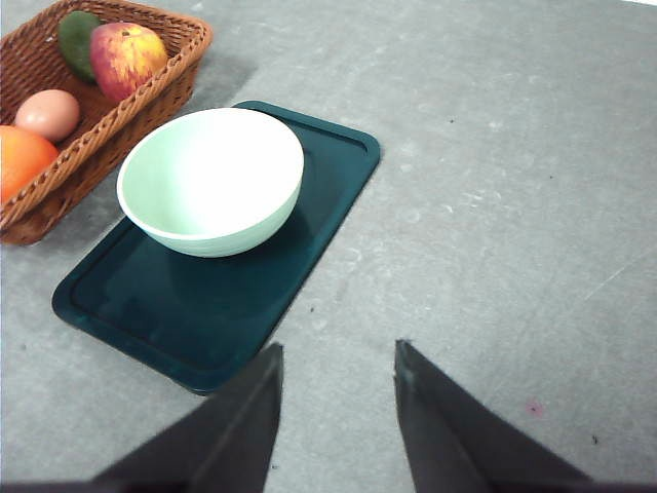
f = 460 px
> In this image, is the bowl narrower than 7.9in?
Yes
> For this photo, is the tray or the egg closer to the camera?
Between the tray and the egg, the one that comes first in depth is the tray.
> The tray @ [206, 309] from the egg @ [47, 114], distance?
Taking depth into account, the tray and the egg are 9.5in apart.
